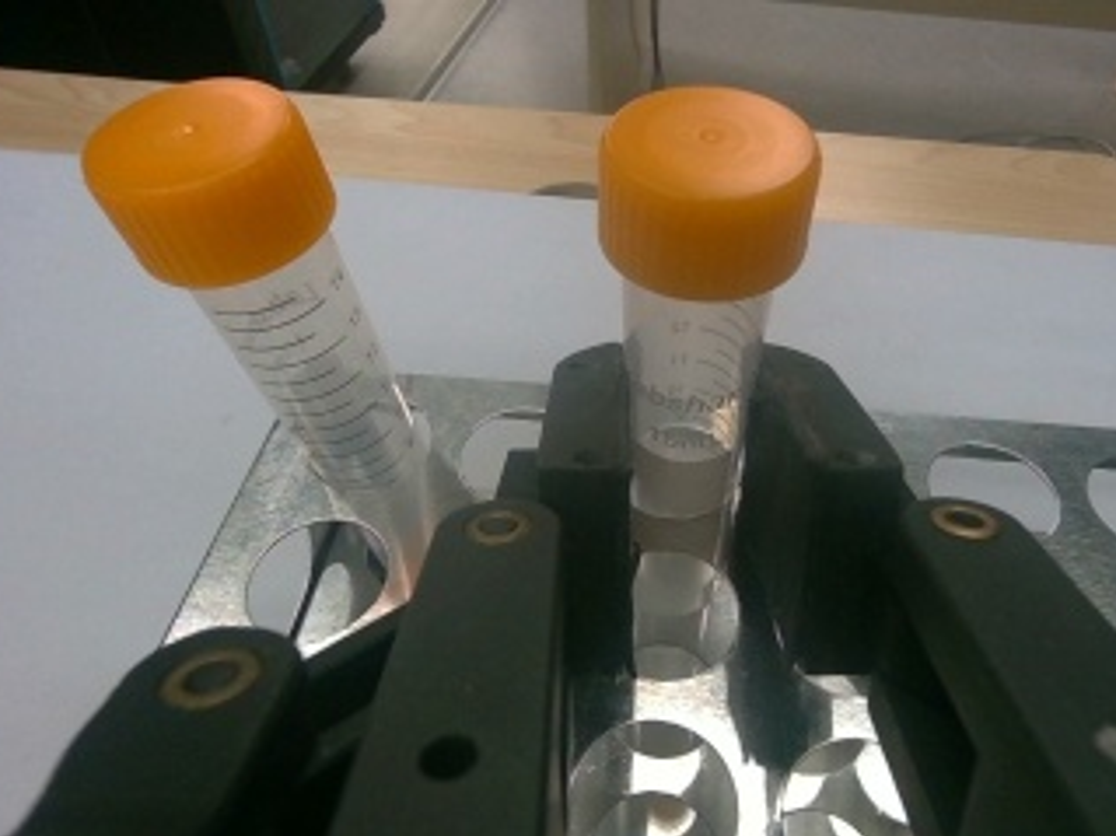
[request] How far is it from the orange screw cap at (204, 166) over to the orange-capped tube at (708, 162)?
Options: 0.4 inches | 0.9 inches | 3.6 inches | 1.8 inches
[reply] 1.8 inches
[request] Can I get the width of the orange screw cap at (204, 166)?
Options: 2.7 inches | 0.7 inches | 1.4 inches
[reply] 0.7 inches
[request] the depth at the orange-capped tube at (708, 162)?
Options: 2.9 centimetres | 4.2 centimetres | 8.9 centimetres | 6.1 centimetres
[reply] 6.1 centimetres
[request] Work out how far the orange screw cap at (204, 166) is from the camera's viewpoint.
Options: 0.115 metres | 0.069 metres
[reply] 0.069 metres
